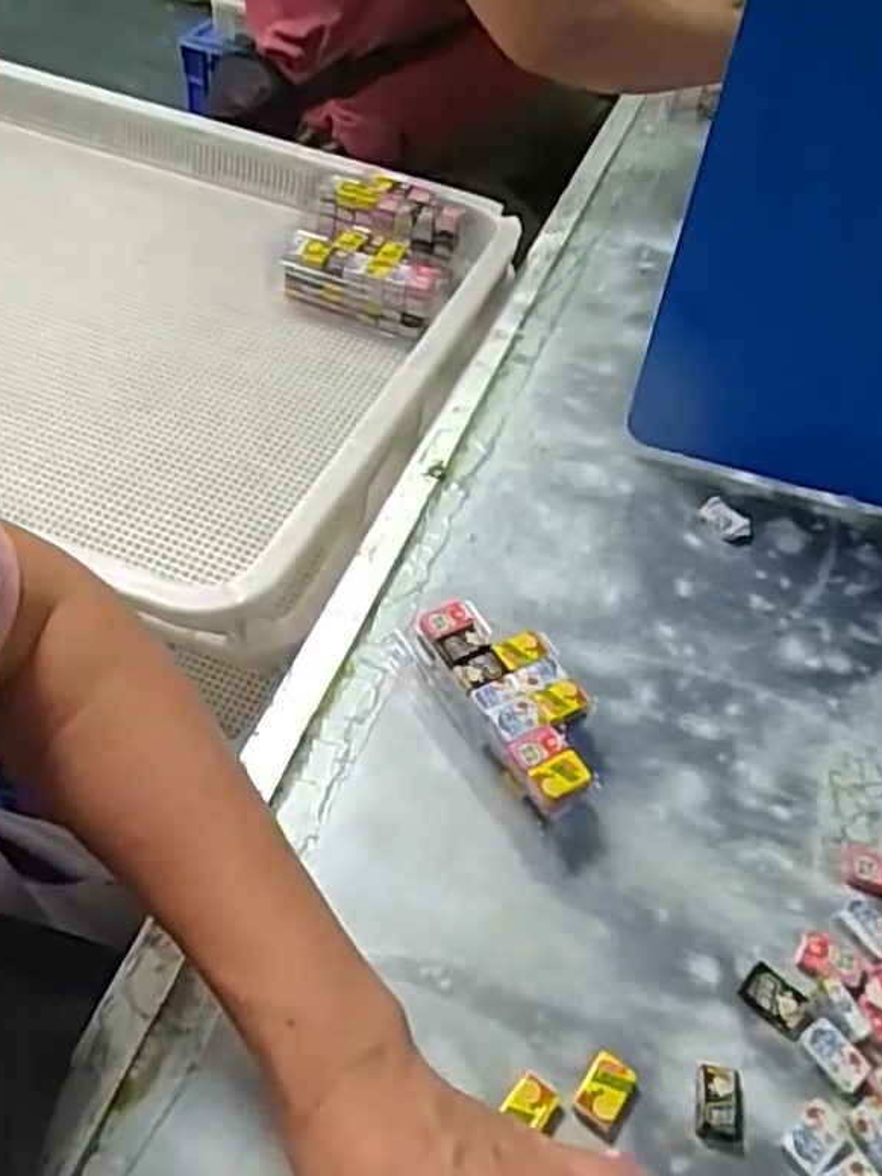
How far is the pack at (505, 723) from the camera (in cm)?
47.8
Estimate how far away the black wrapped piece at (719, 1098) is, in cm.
38.2
